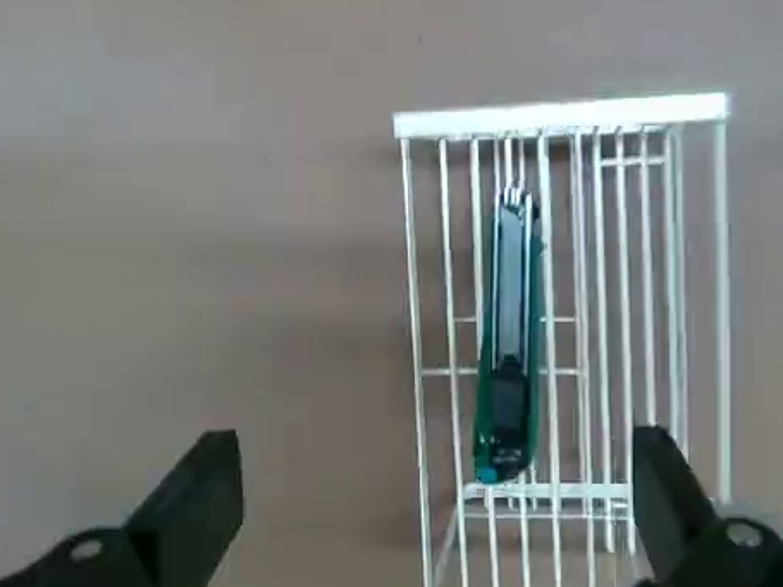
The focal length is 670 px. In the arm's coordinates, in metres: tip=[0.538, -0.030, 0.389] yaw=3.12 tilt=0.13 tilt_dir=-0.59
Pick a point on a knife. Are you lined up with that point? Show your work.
Knife: pixel (510, 333)
Where the gripper would land: (511, 273)
Offset right in the image: about -0.001 m
Offset up in the image: about -0.035 m
Image right, in the arm's axes = (cos(yaw), sin(yaw)) = (cos(3.12), sin(3.12)) = (-1.000, 0.022)
Image up, in the arm's axes = (-sin(yaw), cos(yaw)) = (-0.022, -1.000)
Move = offset right * image right + offset up * image up = -0.001 * (-1.000, 0.022) + (-0.035) * (-0.022, -1.000) = (0.002, 0.035) m
New position = tip + move = (0.538, -0.030) + (0.002, 0.035) = (0.540, 0.005) m
Distance to move = sqrt(0.002^2 + 0.035^2) = 0.035 m
Lined up (within 0.02 m)? 0.035 >= 0.02, so no
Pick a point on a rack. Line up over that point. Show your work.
Rack: pixel (563, 114)
Where the gripper would land: (511, 273)
Offset right in the image: about 0.030 m
Offset up in the image: about 0.089 m
Image right, in the arm's axes = (cos(yaw), sin(yaw)) = (cos(3.12), sin(3.12)) = (-1.000, 0.022)
Image up, in the arm's axes = (-sin(yaw), cos(yaw)) = (-0.022, -1.000)
Move = offset right * image right + offset up * image up = 0.030 * (-1.000, 0.022) + 0.089 * (-0.022, -1.000) = (-0.032, -0.088) m
New position = tip + move = (0.538, -0.030) + (-0.032, -0.088) = (0.506, -0.118) m
Distance to move = sqrt((-0.032)^2 + (-0.088)^2) = 0.094 m
Lined up to begin with (within 0.02 m)? 0.094 >= 0.02, so no
